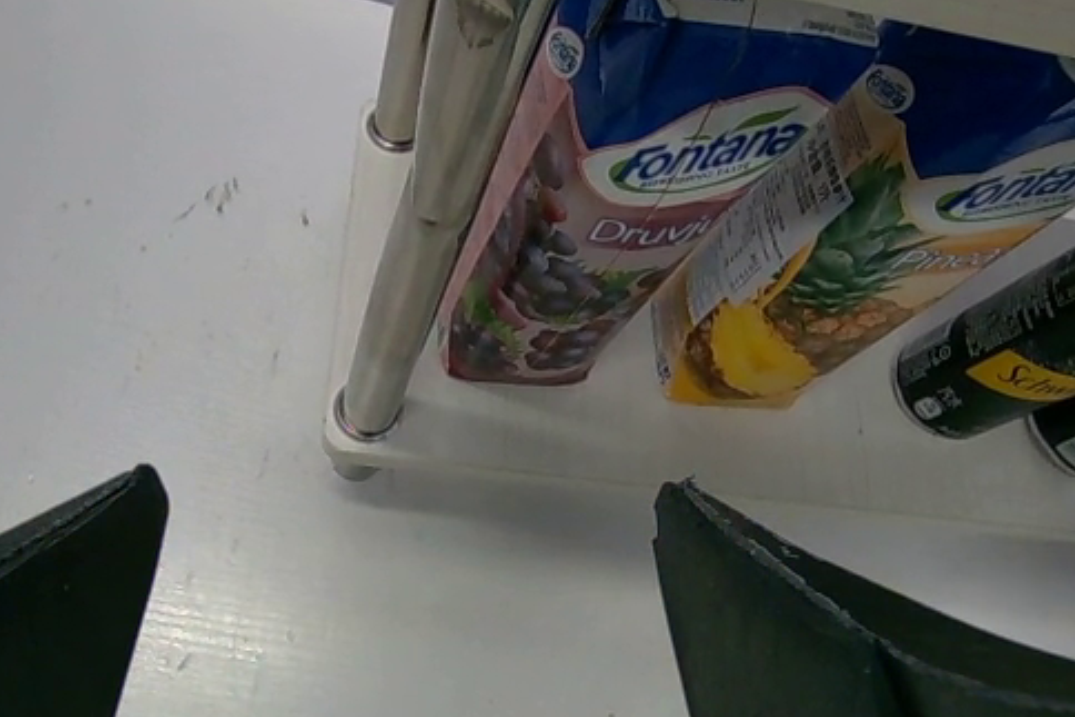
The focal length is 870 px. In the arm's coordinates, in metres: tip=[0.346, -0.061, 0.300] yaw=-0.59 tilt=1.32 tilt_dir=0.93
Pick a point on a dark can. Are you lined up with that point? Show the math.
Dark can: at (1069, 327)
Going straight down, the gripper lands at: (303, 682)
Gap right in the picture ≈ 0.291 m
Gap up in the picture ≈ 0.130 m
Picture right, in the arm's axes = (cos(yaw), sin(yaw)) = (cos(-0.59), sin(-0.59)) = (0.831, -0.556)
Picture up, in the arm's axes = (-sin(yaw), cos(yaw)) = (0.556, 0.831)
Move = gap right × picture right + gap up × picture up = 0.291 × (0.831, -0.556) + 0.130 × (0.556, 0.831) = (0.314, -0.054) m
Goal = tip + move = (0.346, -0.061) + (0.314, -0.054) = (0.660, -0.115) m
Distance to move = √(0.314² + (-0.054)²) = 0.319 m
Lined up (within 0.02 m)? 0.319 ≥ 0.02, so no
